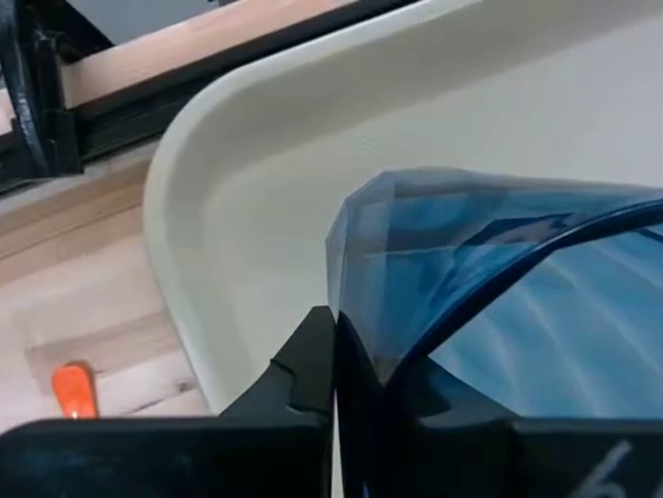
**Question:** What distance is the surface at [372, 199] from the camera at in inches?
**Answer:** approximately 8.0 inches

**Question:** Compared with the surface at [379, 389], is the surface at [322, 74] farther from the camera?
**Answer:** yes

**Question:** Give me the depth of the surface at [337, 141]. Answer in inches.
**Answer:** approximately 8.1 inches

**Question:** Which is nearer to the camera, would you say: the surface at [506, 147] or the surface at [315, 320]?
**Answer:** the surface at [315, 320]

